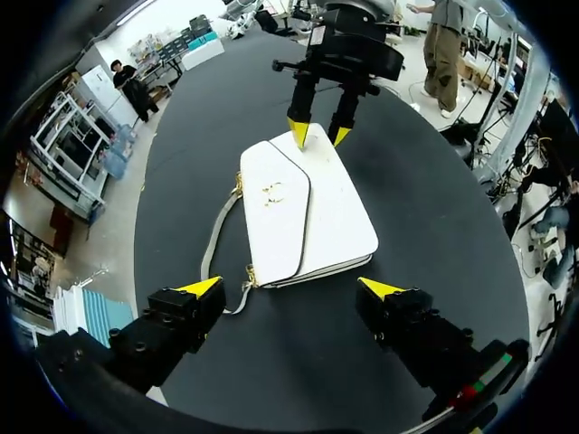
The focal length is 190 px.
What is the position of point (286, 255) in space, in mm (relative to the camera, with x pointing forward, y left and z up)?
(198, 3, -41)

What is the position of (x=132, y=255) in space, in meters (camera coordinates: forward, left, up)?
(1.386, 1.537, -0.390)

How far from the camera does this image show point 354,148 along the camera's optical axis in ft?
1.006

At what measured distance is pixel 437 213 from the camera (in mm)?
228

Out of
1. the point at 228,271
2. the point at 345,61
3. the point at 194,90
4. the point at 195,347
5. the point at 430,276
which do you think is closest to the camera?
the point at 195,347

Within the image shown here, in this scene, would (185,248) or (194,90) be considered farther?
(194,90)

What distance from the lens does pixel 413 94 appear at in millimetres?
1366

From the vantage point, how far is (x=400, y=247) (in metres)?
0.224

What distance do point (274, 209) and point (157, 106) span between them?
4890mm

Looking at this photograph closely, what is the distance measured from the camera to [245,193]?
251 millimetres

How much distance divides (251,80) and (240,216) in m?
0.519

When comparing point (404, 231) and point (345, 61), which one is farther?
point (404, 231)

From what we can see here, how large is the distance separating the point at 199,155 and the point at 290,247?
33.5 centimetres

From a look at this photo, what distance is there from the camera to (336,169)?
22.5 centimetres

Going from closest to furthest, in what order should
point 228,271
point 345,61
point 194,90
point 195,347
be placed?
point 195,347, point 345,61, point 228,271, point 194,90

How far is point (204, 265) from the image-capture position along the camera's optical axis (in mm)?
272

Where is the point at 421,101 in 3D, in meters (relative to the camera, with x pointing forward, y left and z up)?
(1.304, -1.306, 1.129)

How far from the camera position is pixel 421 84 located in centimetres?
141.0

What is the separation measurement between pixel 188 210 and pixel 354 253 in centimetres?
30.2

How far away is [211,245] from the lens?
11.22 inches

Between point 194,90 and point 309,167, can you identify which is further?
point 194,90

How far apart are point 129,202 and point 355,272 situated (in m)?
2.573

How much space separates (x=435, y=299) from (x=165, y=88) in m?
5.635
